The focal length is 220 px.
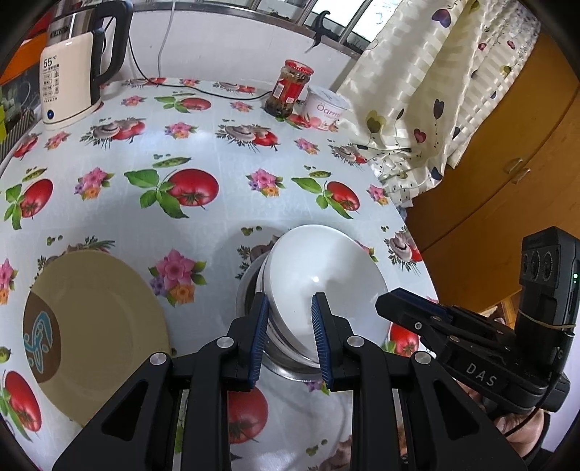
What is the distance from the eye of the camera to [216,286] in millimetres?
208

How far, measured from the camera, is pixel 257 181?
0.31 meters

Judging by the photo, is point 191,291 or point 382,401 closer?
point 382,401

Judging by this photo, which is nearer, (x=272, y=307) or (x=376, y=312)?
(x=272, y=307)

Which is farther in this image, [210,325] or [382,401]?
[210,325]

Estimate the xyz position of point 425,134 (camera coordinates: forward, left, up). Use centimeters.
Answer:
(57.0, -45.4, 35.9)

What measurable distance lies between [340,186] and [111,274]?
36.8cm

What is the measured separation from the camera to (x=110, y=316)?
0.13 metres

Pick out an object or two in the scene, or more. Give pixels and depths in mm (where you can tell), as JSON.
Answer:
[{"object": "electric kettle", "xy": [73, 80]}, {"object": "tan plate", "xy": [98, 326]}, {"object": "curtain", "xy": [435, 91], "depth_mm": 433}, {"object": "red-lidded jar", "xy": [288, 89], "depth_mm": 389}, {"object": "steel bowl", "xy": [250, 286]}, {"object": "yogurt tub", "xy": [326, 109], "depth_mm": 445}]

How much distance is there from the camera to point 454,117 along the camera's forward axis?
38.7 centimetres

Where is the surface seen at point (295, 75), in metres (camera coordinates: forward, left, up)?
(0.362, -0.014, 0.343)

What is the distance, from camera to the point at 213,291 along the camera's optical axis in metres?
0.20

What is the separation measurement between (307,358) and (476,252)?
1002mm

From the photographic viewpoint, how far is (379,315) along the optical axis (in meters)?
0.15

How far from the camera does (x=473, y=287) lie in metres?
0.73

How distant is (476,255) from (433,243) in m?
0.24

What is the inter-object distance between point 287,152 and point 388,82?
419mm

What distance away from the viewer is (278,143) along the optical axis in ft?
1.26
